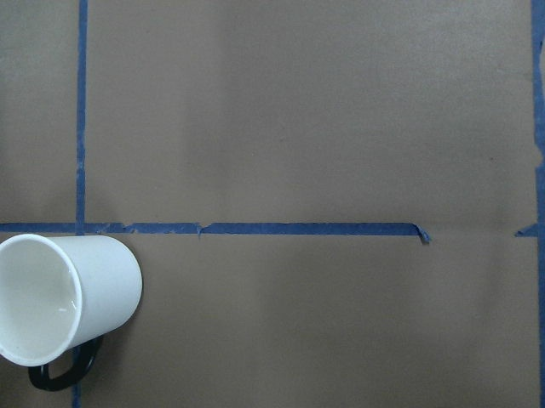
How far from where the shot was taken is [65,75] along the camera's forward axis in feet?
1.273

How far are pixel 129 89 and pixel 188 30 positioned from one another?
78 millimetres

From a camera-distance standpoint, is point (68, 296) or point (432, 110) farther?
point (68, 296)

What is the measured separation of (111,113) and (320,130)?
0.656ft

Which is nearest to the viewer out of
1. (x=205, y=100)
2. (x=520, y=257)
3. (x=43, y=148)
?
(x=520, y=257)

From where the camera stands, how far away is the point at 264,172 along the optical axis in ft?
1.088

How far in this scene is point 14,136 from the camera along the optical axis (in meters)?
0.402

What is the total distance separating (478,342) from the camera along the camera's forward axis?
0.934ft

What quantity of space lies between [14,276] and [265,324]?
0.677 feet

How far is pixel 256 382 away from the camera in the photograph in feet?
1.070

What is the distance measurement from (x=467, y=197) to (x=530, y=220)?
0.044 m

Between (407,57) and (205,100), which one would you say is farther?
(205,100)

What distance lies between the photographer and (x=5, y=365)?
1.286 ft

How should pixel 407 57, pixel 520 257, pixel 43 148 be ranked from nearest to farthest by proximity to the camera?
pixel 520 257 < pixel 407 57 < pixel 43 148

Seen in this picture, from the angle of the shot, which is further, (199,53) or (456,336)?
(199,53)

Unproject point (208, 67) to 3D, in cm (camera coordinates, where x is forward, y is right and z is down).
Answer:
(34.9, -5.8, -12.0)

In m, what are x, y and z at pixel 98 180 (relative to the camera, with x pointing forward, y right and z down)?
(0.373, -0.166, -0.021)

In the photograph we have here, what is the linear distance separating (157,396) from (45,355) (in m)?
0.112

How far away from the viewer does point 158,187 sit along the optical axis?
0.357 metres

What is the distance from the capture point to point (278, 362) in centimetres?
32.2

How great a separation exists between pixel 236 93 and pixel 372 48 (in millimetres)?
118

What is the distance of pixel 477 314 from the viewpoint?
0.286m

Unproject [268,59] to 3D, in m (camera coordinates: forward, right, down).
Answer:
(0.334, -0.004, -0.122)
